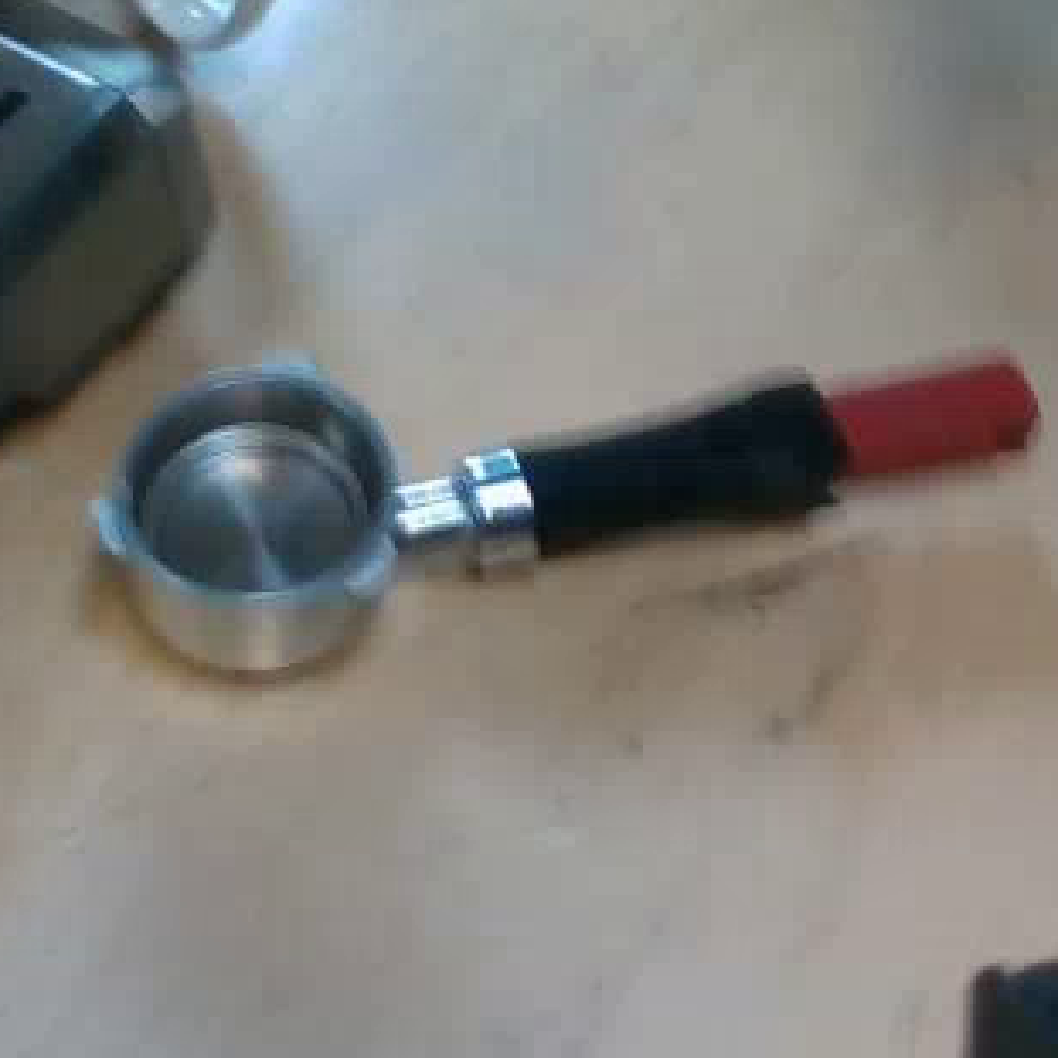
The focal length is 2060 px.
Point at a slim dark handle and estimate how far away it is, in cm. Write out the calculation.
Position in the image: (763, 457)
Opposite edges: (536, 505), (842, 439)
Size in the image = √((842 − 536)² + (505 − 439)²) = 313 px
True size ≈ 7.0 cm
Distance from the camera = focal length × true size / size in the image = 2060 × 7.0 / 313 = 46.1 cm
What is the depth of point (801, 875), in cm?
41.9
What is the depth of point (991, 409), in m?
0.456
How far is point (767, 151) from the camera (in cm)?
53.6
